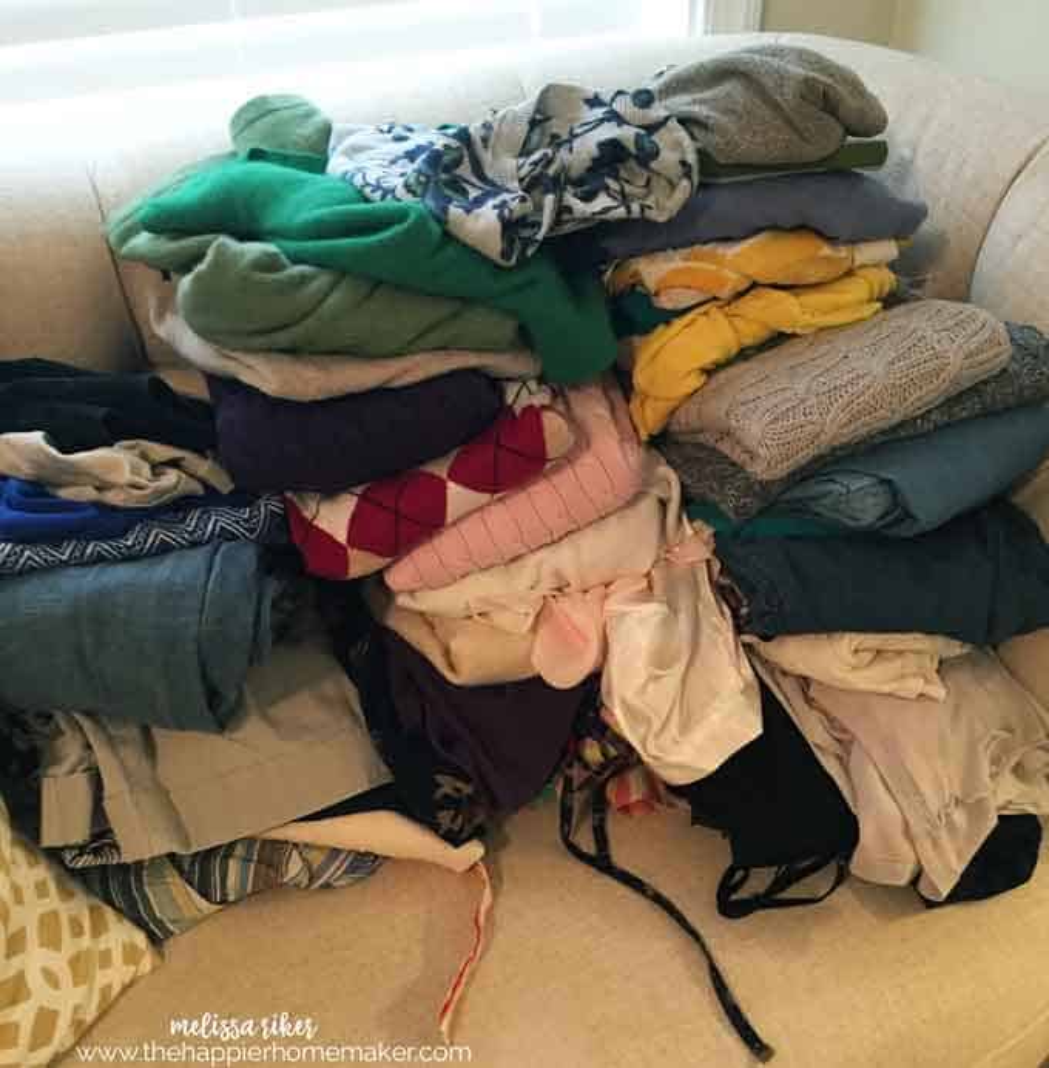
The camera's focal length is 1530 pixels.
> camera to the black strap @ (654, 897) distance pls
About 1.24 meters from the camera.
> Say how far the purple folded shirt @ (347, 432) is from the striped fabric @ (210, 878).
Around 0.37 meters.
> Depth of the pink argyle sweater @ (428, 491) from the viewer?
Close to 1.22 meters.
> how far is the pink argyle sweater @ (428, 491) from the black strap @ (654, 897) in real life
Around 0.37 meters, point to point.
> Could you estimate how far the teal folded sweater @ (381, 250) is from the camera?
1.14 meters, roughly.
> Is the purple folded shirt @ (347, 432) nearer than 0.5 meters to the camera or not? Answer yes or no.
No.
